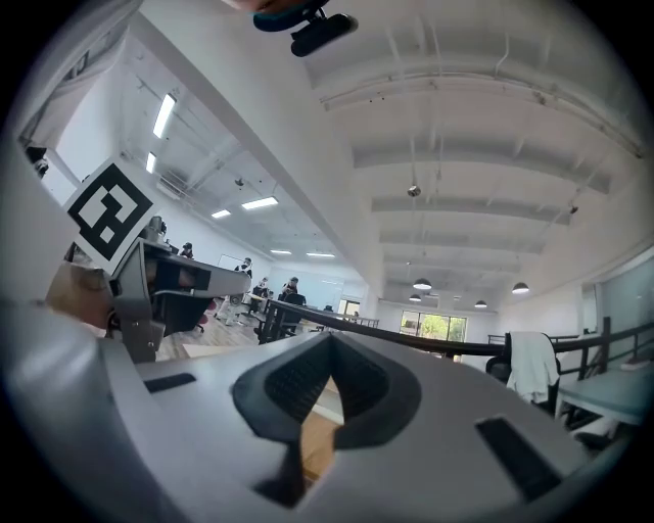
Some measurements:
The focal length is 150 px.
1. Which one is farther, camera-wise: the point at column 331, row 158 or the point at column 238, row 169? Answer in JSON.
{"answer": "point at column 238, row 169"}
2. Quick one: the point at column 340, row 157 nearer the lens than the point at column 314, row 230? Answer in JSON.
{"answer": true}
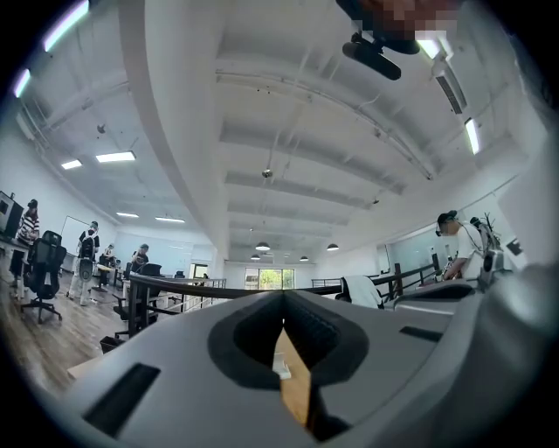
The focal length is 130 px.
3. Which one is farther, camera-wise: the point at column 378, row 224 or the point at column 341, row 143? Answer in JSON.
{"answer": "point at column 378, row 224"}
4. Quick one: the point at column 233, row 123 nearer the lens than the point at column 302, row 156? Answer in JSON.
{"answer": true}
